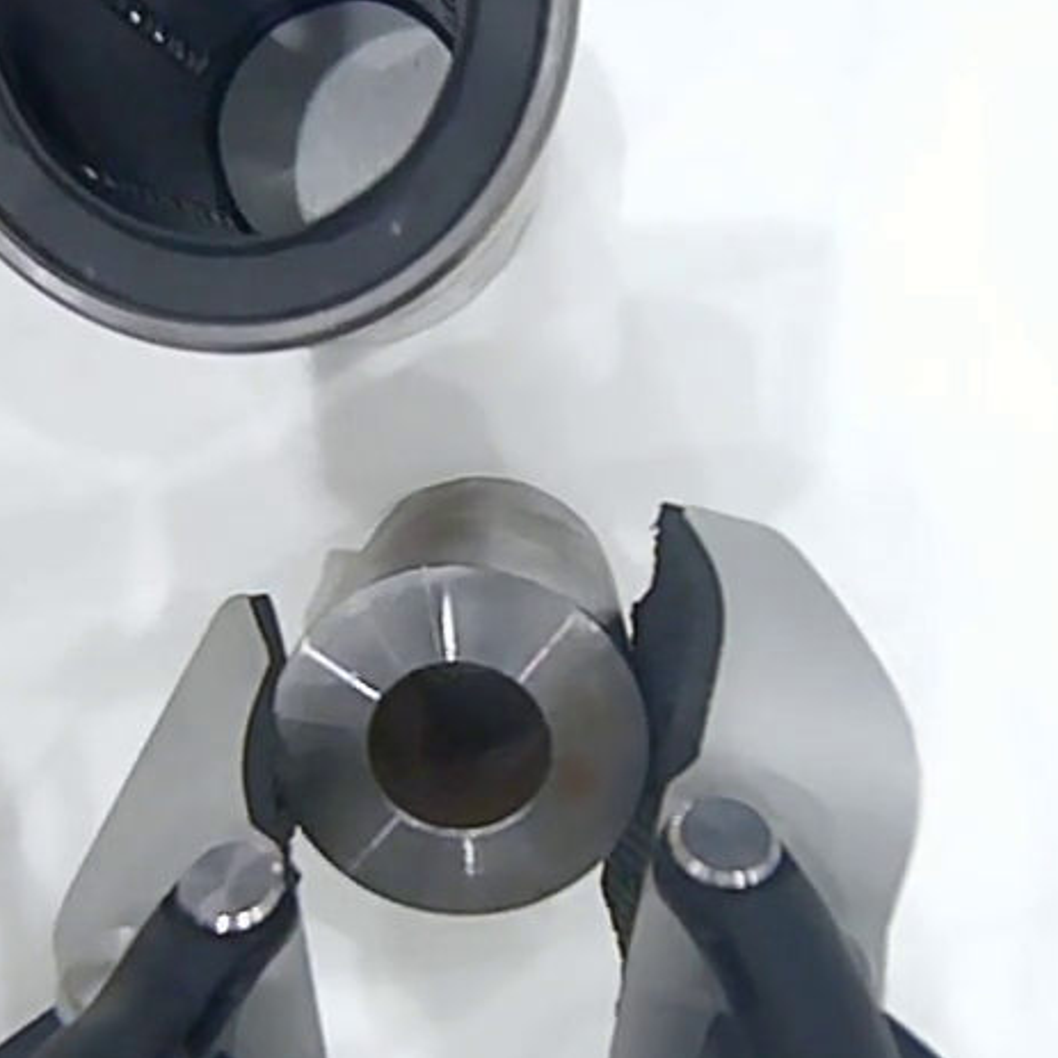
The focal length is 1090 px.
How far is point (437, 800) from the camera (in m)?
0.105
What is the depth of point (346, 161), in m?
0.143
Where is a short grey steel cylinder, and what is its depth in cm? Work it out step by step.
Position in the image: (462, 739)
Edge pixels: (279, 742), (627, 662)
Apparent size = √((627 - 279)² + (742 - 662)²) = 357 px
True size ≈ 3.4 cm
Distance = focal length × true size / apparent size = 1090 × 3.4 / 357 = 10.4 cm
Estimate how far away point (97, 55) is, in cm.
10.0
